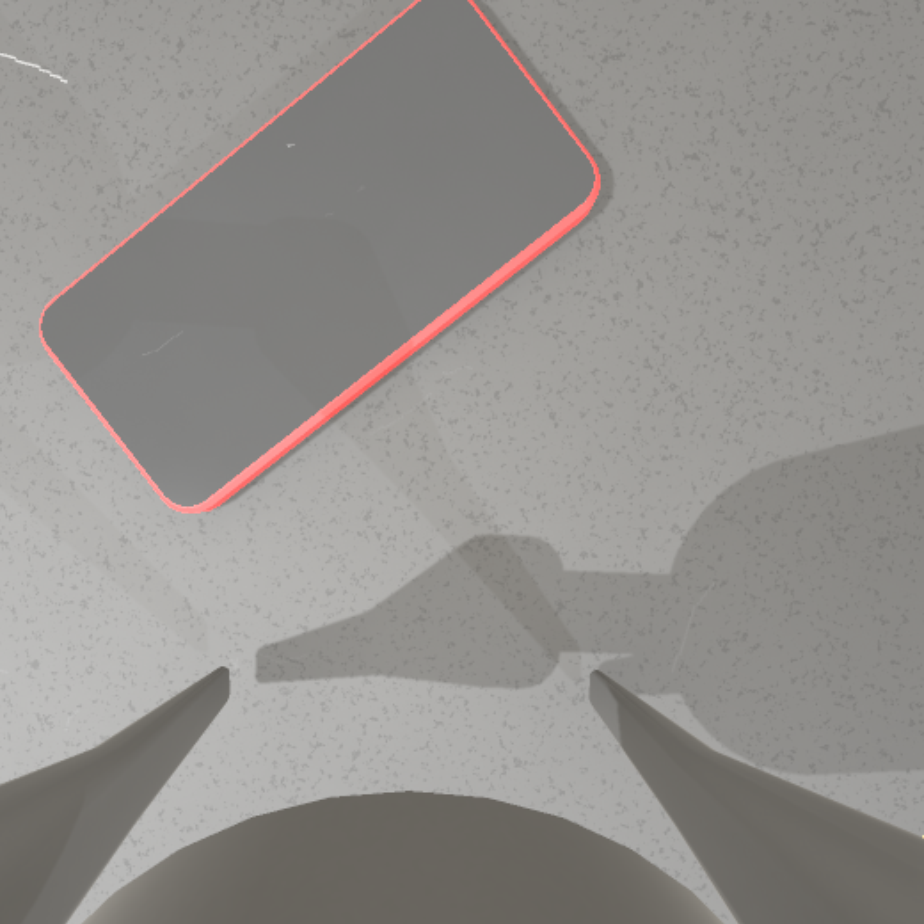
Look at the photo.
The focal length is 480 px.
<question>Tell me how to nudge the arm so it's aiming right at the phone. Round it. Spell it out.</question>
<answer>Left by one inch and up by five inches</answer>
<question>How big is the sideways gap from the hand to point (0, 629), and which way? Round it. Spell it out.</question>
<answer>Left by five inches</answer>
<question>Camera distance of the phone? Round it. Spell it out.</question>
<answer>Five inches</answer>
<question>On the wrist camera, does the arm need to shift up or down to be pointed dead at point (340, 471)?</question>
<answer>Up</answer>
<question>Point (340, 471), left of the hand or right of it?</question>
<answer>Left</answer>
